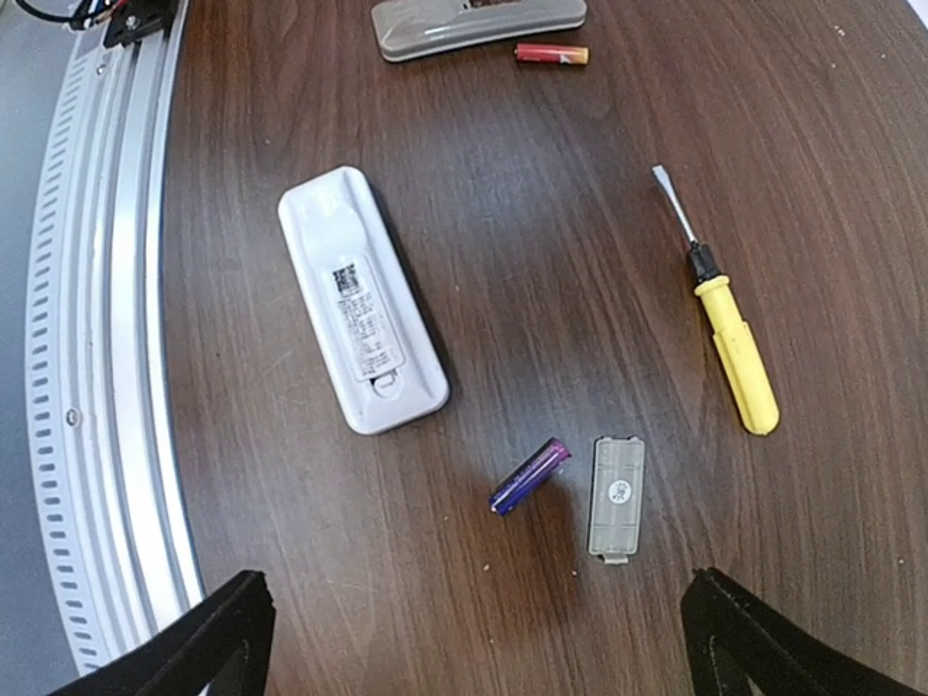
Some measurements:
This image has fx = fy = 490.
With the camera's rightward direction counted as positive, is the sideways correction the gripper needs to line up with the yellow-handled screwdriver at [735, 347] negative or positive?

Positive

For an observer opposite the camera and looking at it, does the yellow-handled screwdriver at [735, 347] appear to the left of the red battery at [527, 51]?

Yes

